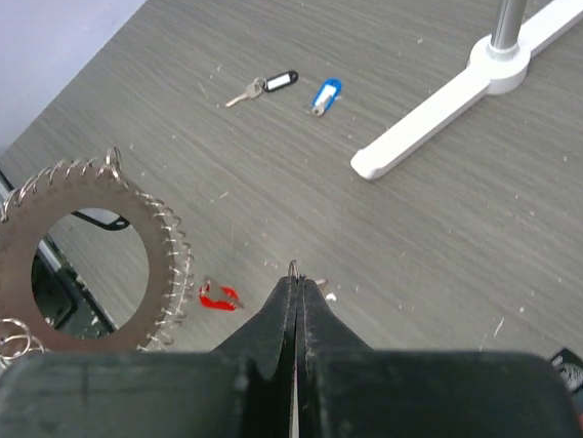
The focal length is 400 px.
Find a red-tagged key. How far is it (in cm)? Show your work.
Location: (216, 296)
Edge pixels: (216, 309), (226, 286)
Size in the image = √((226 − 216)² + (309 − 286)²) = 25 px
Real size ≈ 2.7 cm
Depth = focal length × real size ÷ size in the image = 400 × 2.7 ÷ 25 = 43.2 cm
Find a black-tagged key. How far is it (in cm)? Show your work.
Location: (289, 78)
Edge pixels: (264, 87), (298, 74)
Size in the image = √((298 − 264)² + (87 − 74)²) = 36 px
Real size ≈ 4.6 cm
Depth = focal length × real size ÷ size in the image = 400 × 4.6 ÷ 36 = 51.1 cm
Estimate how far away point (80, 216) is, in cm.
54.5
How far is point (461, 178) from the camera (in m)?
0.401
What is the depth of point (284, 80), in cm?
51.3
